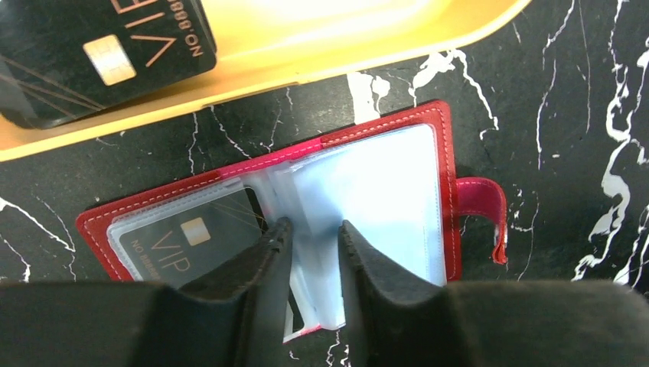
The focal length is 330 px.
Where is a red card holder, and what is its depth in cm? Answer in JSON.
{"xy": [481, 200], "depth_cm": 16.4}
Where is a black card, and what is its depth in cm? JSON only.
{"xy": [179, 248], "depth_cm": 13.8}
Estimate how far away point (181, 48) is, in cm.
8.9
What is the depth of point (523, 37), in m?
0.140
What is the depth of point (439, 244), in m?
0.168
